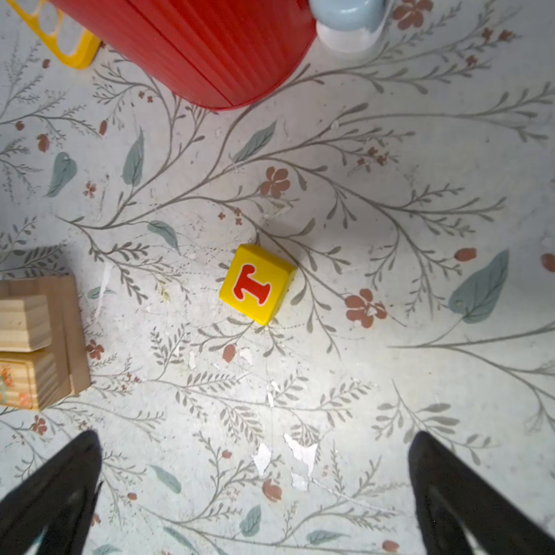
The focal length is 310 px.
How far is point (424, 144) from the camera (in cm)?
14.0
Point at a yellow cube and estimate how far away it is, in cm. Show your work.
Position in the image: (260, 272)
Edge pixels: (240, 312), (271, 253)
Apparent size = sqrt((271 - 240)^2 + (312 - 253)^2) = 67 px
Real size ≈ 3.2 cm
Distance = focal length * real size / apparent size = 310 * 3.2 / 67 = 14.8 cm
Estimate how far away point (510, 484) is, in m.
0.143
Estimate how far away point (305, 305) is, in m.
0.165
